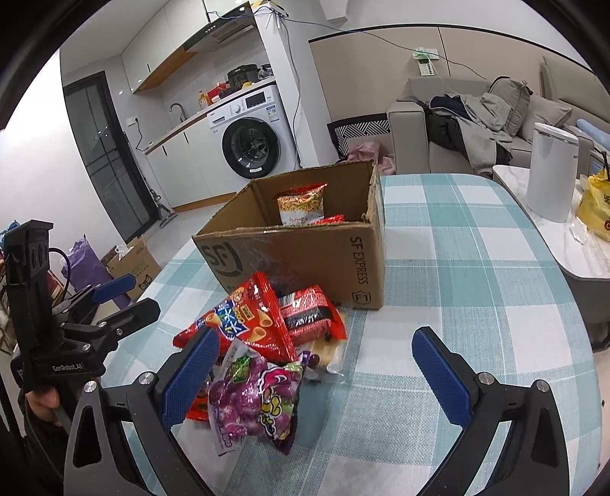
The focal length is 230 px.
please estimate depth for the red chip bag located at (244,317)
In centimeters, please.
19.5
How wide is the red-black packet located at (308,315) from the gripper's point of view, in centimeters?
4.8
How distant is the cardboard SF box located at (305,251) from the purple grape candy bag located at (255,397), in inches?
5.1
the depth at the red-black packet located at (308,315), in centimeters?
20.6
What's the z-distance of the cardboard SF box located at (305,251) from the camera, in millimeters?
211
